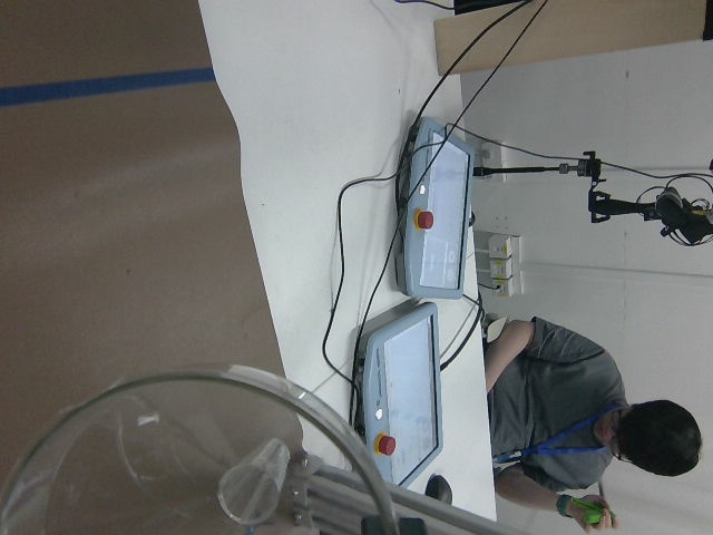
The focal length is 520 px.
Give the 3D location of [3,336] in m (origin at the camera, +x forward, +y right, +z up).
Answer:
(0.292, -0.200, -0.038)

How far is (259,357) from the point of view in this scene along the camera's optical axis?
0.453 metres

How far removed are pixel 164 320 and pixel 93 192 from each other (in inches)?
4.03

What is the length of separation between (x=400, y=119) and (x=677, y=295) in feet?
5.666

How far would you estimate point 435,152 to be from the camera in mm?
849

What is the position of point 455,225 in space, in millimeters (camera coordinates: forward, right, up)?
(940, 179, 80)

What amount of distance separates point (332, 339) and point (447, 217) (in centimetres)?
33.5

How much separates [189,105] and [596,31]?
659 millimetres

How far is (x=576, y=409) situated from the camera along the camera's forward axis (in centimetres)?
144.5

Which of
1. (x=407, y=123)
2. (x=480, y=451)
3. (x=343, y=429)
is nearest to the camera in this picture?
(x=343, y=429)

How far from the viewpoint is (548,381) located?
1.481 m

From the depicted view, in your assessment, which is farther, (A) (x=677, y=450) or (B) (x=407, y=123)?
(A) (x=677, y=450)

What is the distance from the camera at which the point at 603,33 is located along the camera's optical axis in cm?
76.4

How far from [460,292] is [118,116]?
740 mm

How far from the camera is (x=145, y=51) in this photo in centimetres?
34.8

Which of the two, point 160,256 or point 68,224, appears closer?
point 68,224

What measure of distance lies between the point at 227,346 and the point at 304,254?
24.8 centimetres

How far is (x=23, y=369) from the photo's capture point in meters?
0.302

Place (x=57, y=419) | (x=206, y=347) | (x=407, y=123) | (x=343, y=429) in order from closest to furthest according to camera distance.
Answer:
(x=343, y=429) → (x=57, y=419) → (x=206, y=347) → (x=407, y=123)

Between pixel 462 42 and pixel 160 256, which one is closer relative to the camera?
pixel 160 256

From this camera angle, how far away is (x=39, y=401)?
310 mm

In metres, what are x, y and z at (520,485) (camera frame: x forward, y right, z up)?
(1.535, 0.488, -0.641)

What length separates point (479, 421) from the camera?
1.175m
